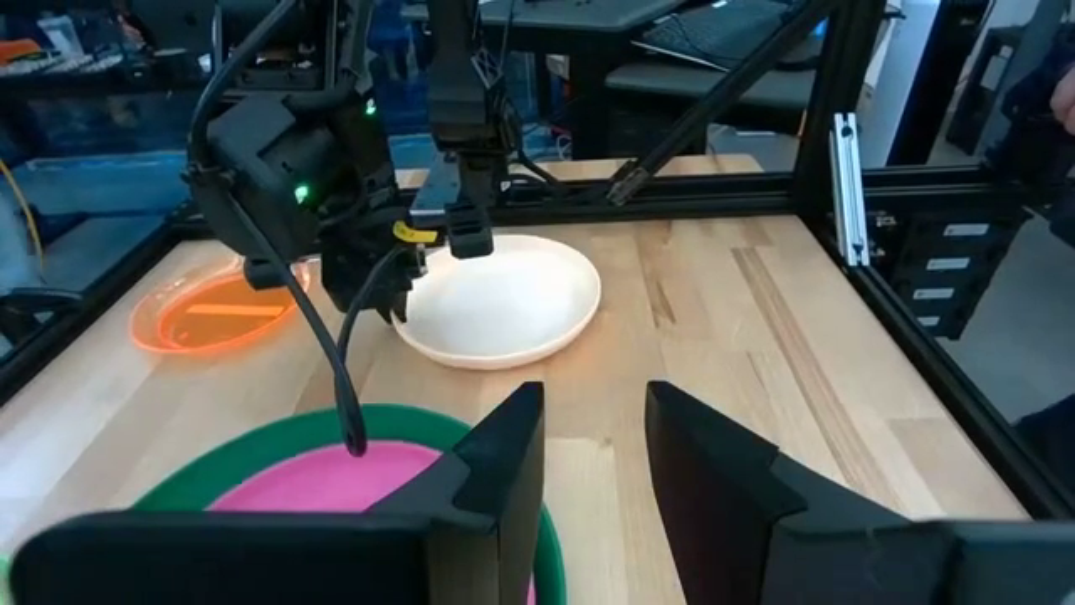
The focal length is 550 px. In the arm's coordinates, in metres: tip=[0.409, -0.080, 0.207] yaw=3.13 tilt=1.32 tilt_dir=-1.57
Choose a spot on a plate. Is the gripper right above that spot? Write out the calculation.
Plate: at (503, 303)
Spot straight below the gripper: below the image
Gap right in the image: about -0.055 m
Gap up in the image: about 0.338 m
Image right, in the arm's axes = (cos(yaw), sin(yaw)) = (cos(3.13), sin(3.13)) = (-1.000, 0.012)
Image up, in the arm's axes = (-sin(yaw), cos(yaw)) = (-0.012, -1.000)
Move = gap right * image right + gap up * image up = -0.055 * (-1.000, 0.012) + 0.338 * (-0.012, -1.000) = (0.051, -0.339) m
New position = tip + move = (0.409, -0.080) + (0.051, -0.339) = (0.460, -0.419) m
Distance to move = sqrt(0.051^2 + (-0.339)^2) = 0.343 m
Lined up (within 0.02 m)? 0.343 >= 0.02, so no
